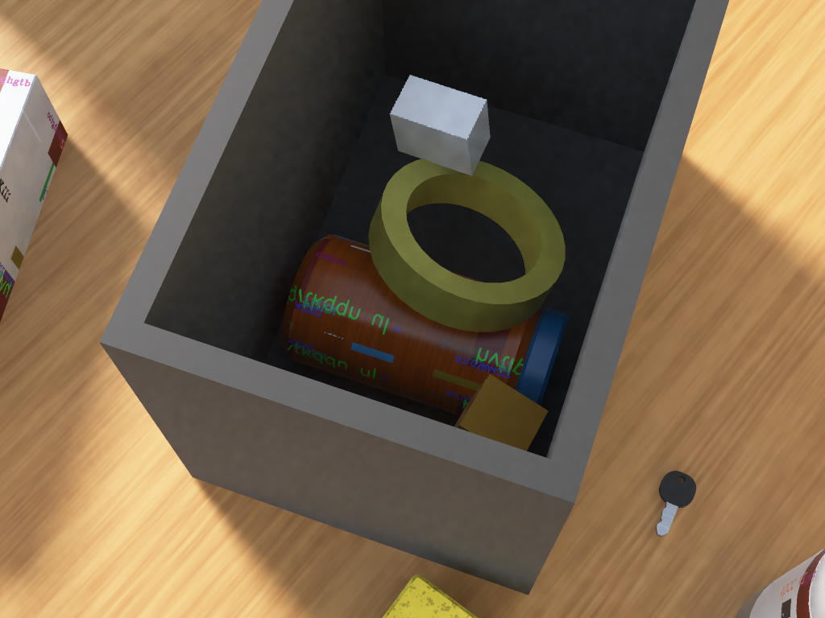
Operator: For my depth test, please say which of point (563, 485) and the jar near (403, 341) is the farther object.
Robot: It would be the jar near (403, 341).
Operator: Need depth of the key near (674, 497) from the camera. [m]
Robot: Estimated at 0.692 m.
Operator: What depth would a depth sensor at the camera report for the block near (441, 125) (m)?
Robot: Its depth is about 0.636 m.
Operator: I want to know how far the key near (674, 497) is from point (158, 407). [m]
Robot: Looks like 0.298 m.
